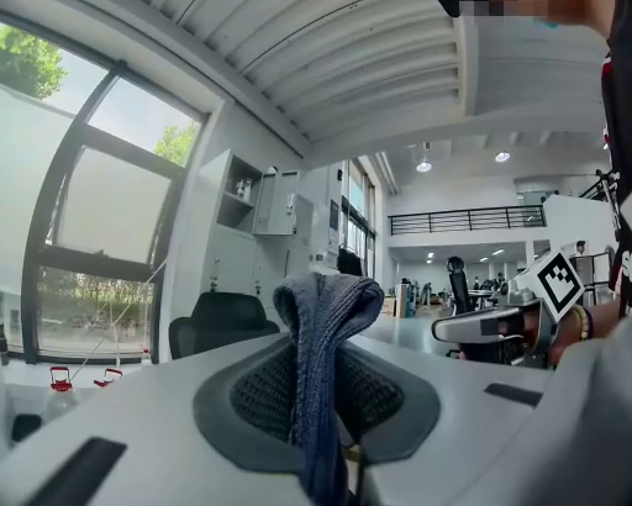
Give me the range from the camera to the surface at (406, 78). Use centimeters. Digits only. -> 126.1
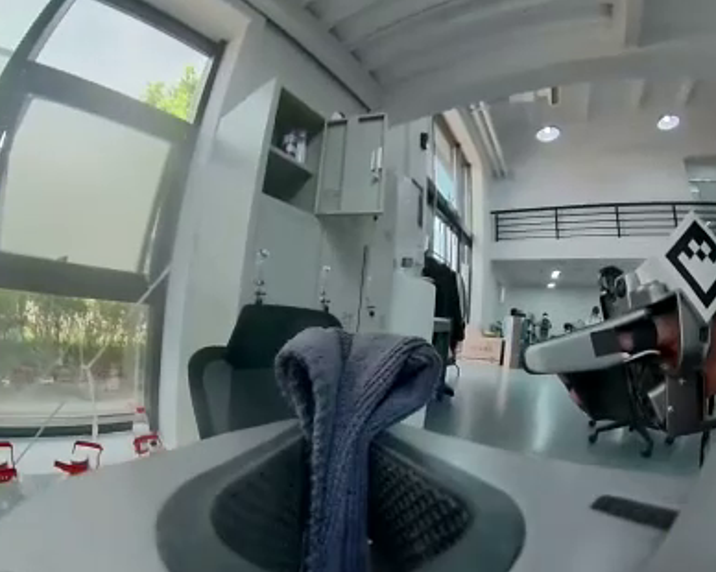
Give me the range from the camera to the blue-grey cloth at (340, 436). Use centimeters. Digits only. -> 8.7
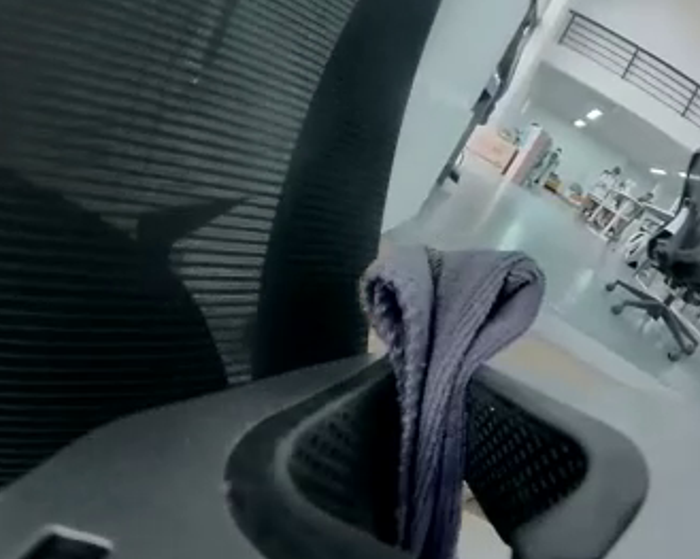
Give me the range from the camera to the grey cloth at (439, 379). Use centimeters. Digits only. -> 9.4
